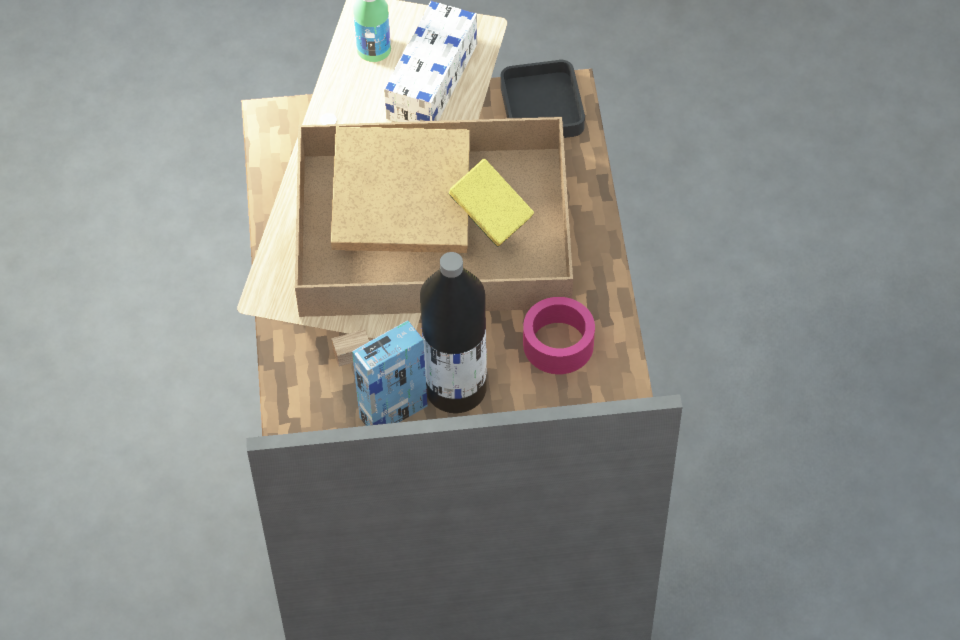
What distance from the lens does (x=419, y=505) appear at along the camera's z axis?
290.1cm

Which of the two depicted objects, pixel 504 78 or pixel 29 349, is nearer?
pixel 504 78

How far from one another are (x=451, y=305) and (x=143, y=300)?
1309 millimetres

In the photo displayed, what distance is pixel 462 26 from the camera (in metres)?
3.261

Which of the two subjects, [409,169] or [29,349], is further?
[29,349]

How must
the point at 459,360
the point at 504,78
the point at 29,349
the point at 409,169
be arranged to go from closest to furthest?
the point at 459,360 → the point at 409,169 → the point at 504,78 → the point at 29,349

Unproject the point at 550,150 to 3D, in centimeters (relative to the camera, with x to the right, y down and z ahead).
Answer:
(10.9, -26.2, 321.0)

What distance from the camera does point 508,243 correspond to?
311.2cm

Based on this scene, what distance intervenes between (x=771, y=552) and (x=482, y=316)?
3.405ft

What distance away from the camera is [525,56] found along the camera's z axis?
4.238m

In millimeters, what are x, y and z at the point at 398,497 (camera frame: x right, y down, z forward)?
(-113, 246, 2876)

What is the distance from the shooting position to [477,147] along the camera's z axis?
320.3 centimetres

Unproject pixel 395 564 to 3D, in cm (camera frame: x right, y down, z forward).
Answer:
(-12.4, 35.8, 304.1)

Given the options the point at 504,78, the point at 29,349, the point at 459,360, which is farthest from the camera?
the point at 29,349

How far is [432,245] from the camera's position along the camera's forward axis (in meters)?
3.034

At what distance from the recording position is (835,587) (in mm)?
3566

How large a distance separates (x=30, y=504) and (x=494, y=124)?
114.8cm

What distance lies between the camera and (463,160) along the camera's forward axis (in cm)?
307.9

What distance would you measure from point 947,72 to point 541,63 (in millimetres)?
1260

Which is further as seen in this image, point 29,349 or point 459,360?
point 29,349

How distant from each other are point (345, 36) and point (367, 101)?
14.1 centimetres

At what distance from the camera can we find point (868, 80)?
13.757 ft

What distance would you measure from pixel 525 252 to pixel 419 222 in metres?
0.173
